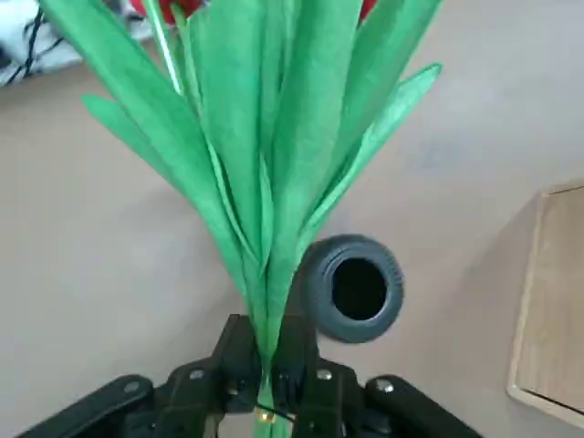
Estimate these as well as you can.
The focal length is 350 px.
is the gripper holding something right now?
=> yes, it is
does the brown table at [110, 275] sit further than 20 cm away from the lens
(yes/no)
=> yes
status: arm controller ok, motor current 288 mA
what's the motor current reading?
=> 288 mA
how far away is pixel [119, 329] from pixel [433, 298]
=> 43.1 cm
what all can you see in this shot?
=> a black gripper holding green artificial stems and leaves, bits of red at the top, a dark round hollow container, a wooden object on the right and some black cables on a pale brownish surface.
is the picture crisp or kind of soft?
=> kind of soft and blurry
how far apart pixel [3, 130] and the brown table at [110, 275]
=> 22.0 cm
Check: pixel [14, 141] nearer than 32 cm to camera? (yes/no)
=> no
